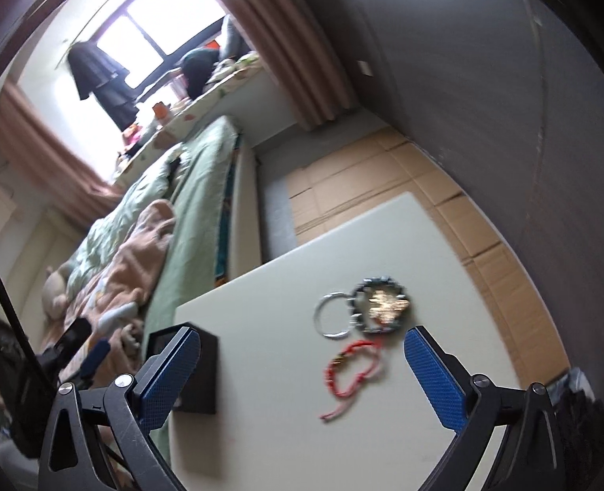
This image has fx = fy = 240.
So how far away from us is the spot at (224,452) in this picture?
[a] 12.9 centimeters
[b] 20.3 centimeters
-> [b]
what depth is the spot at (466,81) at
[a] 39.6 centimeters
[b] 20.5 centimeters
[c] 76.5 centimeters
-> [a]
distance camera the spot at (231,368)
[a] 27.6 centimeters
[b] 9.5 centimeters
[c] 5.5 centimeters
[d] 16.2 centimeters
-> [a]
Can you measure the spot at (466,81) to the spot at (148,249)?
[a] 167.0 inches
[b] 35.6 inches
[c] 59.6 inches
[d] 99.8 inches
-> [b]
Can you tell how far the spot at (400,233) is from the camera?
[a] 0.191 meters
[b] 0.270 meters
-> [b]
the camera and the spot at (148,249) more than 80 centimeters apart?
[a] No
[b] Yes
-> [a]
